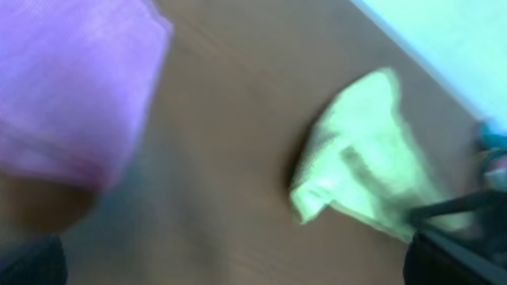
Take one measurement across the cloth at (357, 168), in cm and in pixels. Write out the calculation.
True size ~ 14.1 cm
Opposite edges: (329, 105), (385, 232)
Apparent size = sqrt((385 - 329)**2 + (232 - 105)**2) = 139 px
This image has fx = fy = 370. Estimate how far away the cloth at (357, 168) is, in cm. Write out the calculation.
Depth = focal length * true size / apparent size = 370 * 14.1 / 139 = 37.5 cm
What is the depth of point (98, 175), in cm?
19.4
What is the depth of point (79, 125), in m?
0.18
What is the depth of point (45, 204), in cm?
19.0
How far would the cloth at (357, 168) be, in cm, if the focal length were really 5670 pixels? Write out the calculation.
Depth = focal length * true size / apparent size = 5670 * 14.1 / 139 = 575.2 cm
